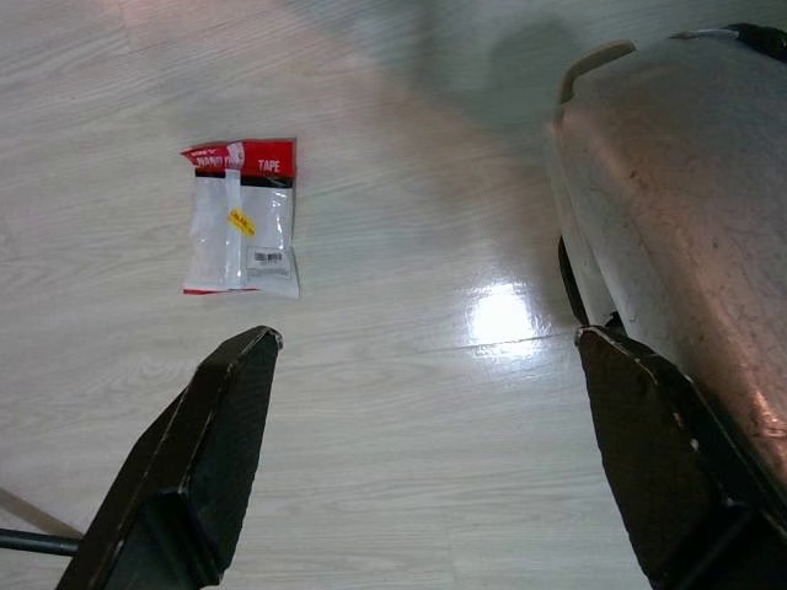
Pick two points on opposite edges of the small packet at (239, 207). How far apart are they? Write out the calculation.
Real size ≈ 15.4 cm
Edge pixels: (239, 142), (241, 289)
Size in pixels = sqrt((241 - 239)^2 + (289 - 142)^2) = 147 px
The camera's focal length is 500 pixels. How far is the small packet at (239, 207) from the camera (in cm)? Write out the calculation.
Depth = focal length * real size / size in pixels = 500 * 15.4 / 147 = 52.4 cm
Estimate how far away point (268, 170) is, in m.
0.505
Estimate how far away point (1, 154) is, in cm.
56.0
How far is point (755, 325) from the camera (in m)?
0.086
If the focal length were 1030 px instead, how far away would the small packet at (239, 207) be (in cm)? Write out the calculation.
Depth = focal length * real size / size in pixels = 1030 * 15.4 / 147 = 107.9 cm
